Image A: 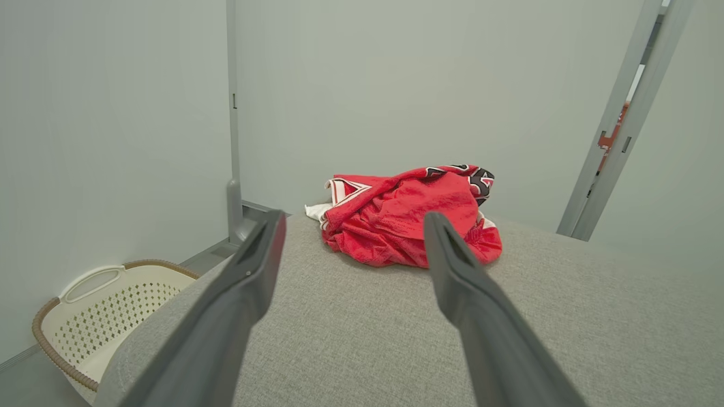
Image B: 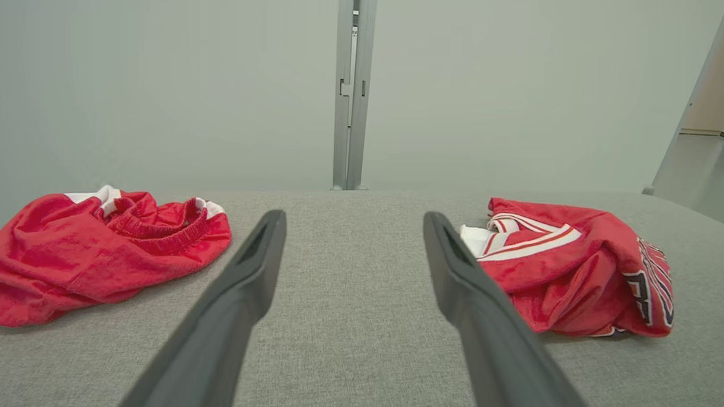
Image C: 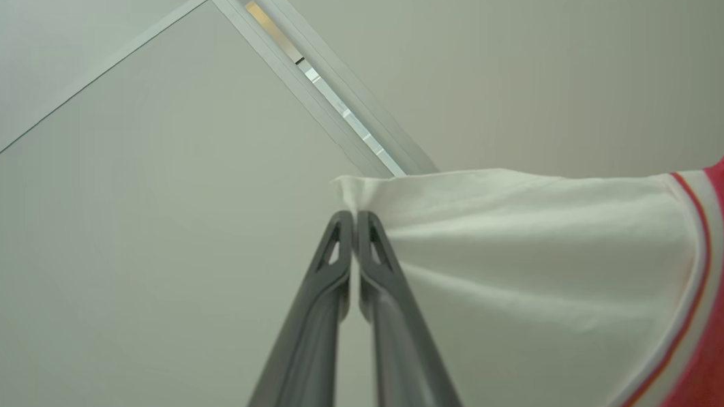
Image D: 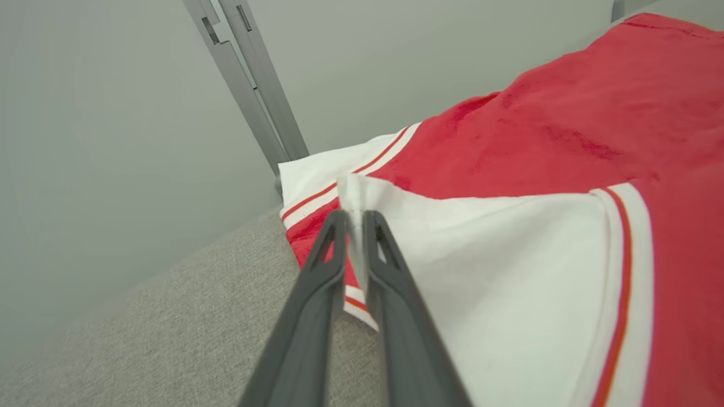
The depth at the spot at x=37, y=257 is 0.442 meters.
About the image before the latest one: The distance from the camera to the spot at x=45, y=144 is 0.448 meters.
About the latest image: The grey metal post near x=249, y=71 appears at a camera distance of 0.497 meters.
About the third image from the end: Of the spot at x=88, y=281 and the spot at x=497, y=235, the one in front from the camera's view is the spot at x=88, y=281.
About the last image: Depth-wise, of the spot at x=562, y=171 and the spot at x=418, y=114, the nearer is the spot at x=562, y=171.
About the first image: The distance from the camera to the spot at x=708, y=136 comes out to 0.673 meters.
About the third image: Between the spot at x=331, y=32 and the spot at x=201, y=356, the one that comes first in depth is the spot at x=201, y=356.
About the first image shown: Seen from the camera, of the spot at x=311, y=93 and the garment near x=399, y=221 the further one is the spot at x=311, y=93.
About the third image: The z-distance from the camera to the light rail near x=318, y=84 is 0.461 meters.
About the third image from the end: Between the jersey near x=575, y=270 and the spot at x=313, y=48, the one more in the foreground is the jersey near x=575, y=270.
